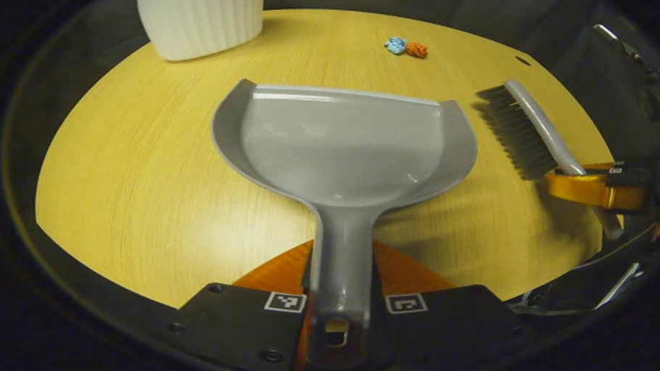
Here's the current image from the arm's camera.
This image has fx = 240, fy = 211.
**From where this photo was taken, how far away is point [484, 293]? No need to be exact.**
About 3 inches.

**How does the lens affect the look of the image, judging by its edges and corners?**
The view has wide-angle distortion, with curved edges and dark corners.

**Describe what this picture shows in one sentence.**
A gripper with orange fingers holds a grey dustpan over a light wood-coloured table, with a brush held by another orange gripper on the right, a white ribbed container at the upper left, and small blue and orange crumpled pieces near the back.

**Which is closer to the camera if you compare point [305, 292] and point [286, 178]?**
Point [305, 292].

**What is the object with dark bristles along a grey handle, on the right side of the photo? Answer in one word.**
Brush

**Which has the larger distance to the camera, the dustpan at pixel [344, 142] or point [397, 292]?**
The dustpan at pixel [344, 142].

